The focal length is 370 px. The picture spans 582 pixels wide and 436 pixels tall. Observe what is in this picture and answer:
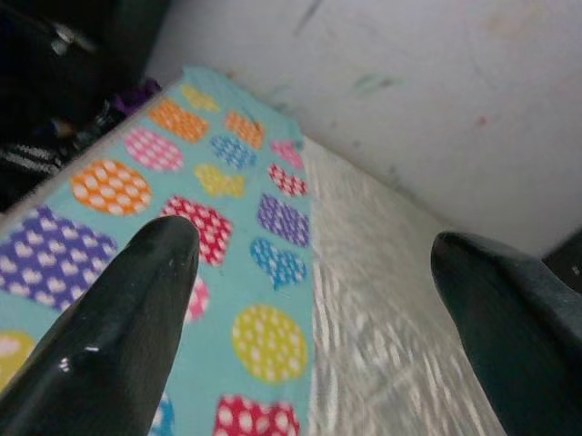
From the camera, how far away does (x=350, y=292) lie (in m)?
0.791

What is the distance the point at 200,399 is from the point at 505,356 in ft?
1.480

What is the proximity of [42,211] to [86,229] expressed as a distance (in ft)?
0.200

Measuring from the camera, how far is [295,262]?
0.755m

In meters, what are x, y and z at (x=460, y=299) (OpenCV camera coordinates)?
(0.039, 0.020, 0.087)

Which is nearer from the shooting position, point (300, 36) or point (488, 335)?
point (488, 335)

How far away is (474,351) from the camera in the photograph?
8.2 centimetres

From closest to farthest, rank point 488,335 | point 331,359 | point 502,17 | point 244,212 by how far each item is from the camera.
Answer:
point 488,335 < point 331,359 < point 244,212 < point 502,17

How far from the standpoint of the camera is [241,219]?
759 mm

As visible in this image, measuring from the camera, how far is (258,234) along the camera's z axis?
753 millimetres

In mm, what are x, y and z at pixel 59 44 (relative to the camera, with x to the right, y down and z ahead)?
(-583, -426, 911)

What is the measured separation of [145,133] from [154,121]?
0.066 meters

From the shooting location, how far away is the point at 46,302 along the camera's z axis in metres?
0.430

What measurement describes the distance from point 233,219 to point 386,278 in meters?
0.420

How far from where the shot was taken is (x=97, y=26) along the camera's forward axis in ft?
2.937

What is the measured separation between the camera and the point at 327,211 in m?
1.016

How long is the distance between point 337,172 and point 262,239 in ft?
1.967

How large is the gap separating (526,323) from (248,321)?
543 millimetres

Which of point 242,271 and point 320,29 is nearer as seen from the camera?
point 242,271

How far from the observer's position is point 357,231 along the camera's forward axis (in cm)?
102.9

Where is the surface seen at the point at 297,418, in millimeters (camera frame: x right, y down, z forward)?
(4, 272, 495)

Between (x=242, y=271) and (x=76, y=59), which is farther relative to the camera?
(x=76, y=59)

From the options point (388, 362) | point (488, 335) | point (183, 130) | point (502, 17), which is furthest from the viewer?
point (502, 17)
